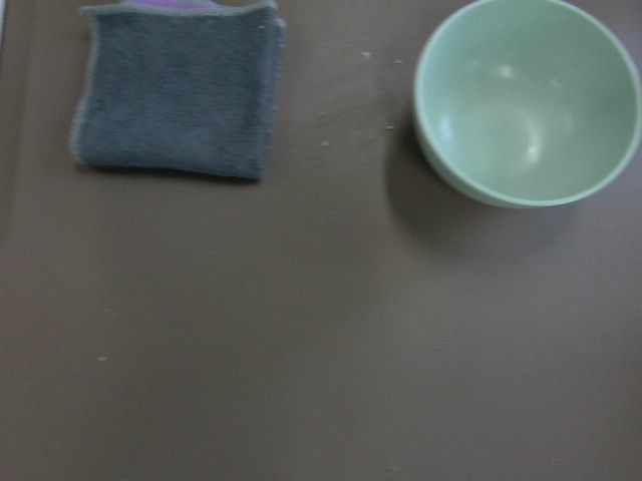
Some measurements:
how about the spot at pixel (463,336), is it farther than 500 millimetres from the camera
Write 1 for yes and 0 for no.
0
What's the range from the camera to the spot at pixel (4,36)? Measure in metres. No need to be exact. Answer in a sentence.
From where the picture was taken, the spot at pixel (4,36) is about 0.32 metres away.
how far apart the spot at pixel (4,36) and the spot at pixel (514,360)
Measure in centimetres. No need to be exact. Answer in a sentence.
The actual distance between the spot at pixel (4,36) and the spot at pixel (514,360) is close to 41 centimetres.
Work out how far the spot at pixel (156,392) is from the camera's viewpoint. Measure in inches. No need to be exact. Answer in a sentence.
The spot at pixel (156,392) lies at roughly 11 inches from the camera.
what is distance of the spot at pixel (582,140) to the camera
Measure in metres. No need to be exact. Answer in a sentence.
The spot at pixel (582,140) appears at a camera distance of 0.30 metres.
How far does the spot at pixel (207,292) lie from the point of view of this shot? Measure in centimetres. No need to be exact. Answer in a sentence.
From the lens, the spot at pixel (207,292) is about 30 centimetres away.
